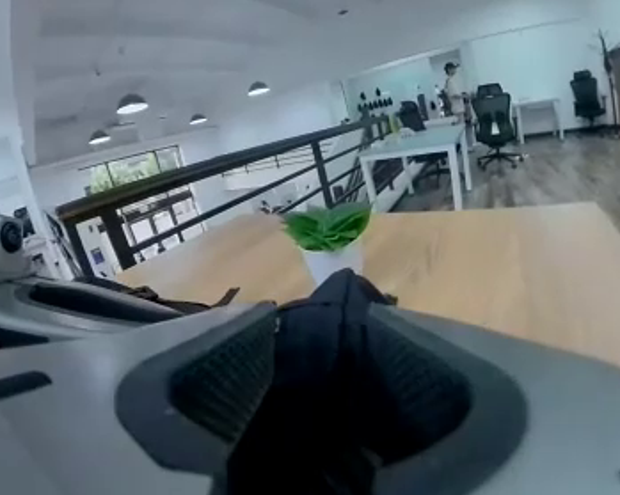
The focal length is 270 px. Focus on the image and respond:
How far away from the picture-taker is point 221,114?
5530mm

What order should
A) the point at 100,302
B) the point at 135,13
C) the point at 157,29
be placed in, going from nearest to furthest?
the point at 100,302 < the point at 135,13 < the point at 157,29

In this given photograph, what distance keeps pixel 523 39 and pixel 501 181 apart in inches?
123.52

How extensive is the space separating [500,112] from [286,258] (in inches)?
136.01

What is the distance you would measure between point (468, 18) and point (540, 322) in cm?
578.5

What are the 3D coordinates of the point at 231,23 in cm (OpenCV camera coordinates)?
(-151.4, -402.2, 371.0)

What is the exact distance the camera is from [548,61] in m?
2.847

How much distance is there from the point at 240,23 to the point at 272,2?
0.802 m

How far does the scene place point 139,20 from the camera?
2.760 m

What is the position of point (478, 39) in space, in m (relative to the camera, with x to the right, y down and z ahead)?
(3.163, -3.604, 3.403)

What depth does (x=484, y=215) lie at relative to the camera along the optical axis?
0.556m

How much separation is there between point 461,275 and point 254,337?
413 mm

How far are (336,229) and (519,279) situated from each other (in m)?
0.292

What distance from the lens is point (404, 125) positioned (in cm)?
304.7

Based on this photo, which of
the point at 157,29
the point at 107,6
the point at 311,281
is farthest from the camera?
the point at 157,29

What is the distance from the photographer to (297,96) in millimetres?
5456

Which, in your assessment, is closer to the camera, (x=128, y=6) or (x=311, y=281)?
(x=311, y=281)

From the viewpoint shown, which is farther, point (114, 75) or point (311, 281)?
point (114, 75)

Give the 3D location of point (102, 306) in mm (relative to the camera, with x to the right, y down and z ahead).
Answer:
(-116, 39, 134)

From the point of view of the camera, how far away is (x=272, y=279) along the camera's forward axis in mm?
570

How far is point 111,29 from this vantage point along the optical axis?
8.726 feet

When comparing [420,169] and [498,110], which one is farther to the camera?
[420,169]

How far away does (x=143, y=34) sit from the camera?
3.079 metres
